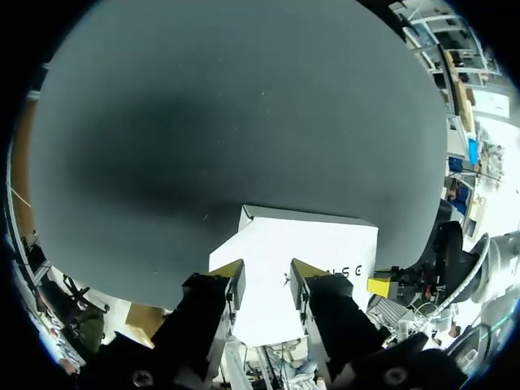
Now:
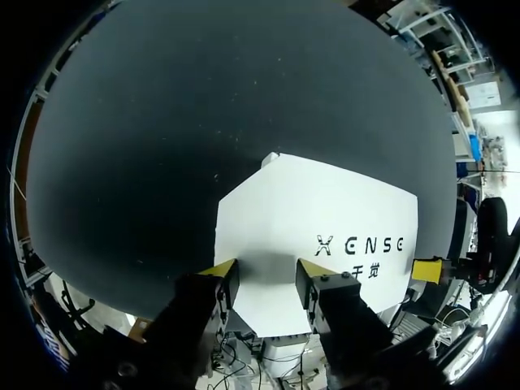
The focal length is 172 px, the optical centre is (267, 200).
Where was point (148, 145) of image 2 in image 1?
[147, 191]
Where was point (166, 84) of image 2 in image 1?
[152, 128]
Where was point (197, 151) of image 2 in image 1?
[189, 197]
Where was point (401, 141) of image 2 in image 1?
[381, 166]
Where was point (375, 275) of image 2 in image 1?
hidden
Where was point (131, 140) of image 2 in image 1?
[131, 185]
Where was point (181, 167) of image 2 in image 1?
[178, 210]
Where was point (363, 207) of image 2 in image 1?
[317, 245]
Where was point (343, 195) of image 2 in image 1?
[300, 239]
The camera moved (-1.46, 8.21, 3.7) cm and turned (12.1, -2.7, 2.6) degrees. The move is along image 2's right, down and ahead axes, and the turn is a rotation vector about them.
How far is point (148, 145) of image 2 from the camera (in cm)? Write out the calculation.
Same point in image 1: (147, 191)
Lens distortion: too large to triangulate
Depth: about 12.8 cm
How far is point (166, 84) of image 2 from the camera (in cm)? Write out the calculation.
Same point in image 1: (152, 128)
Lens distortion: too large to triangulate
Depth: about 12.6 cm
